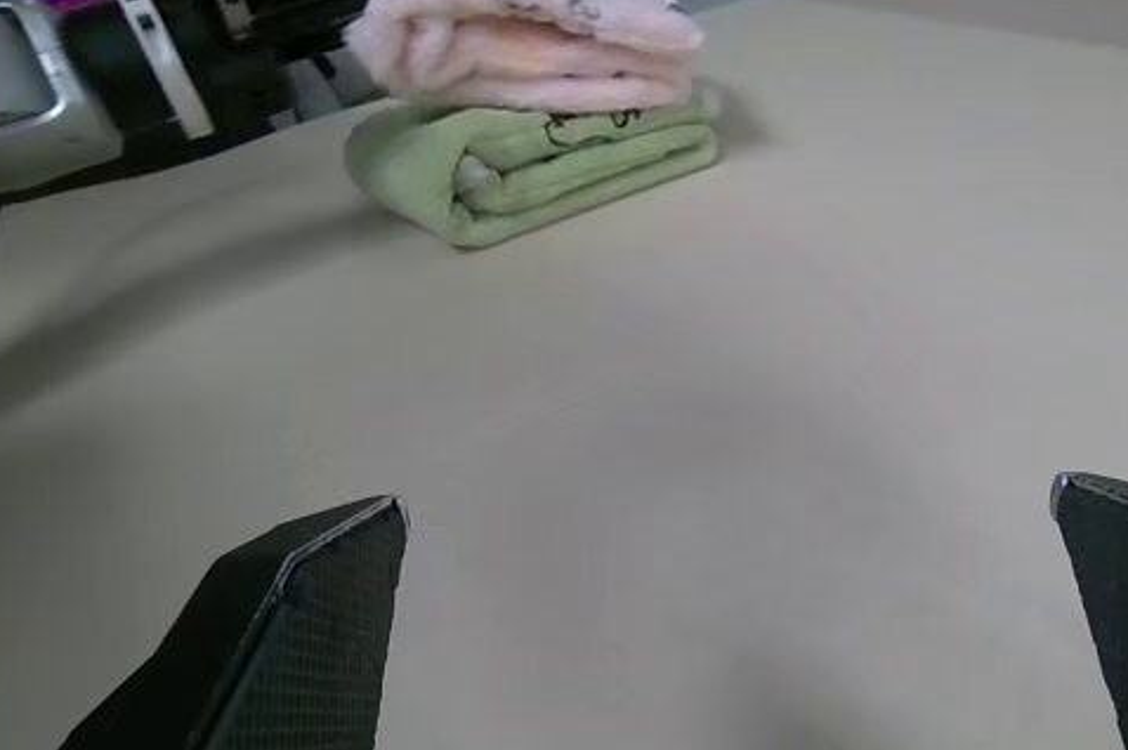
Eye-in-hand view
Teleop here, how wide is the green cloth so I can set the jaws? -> approx. 5.1 cm
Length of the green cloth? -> approx. 16.6 cm
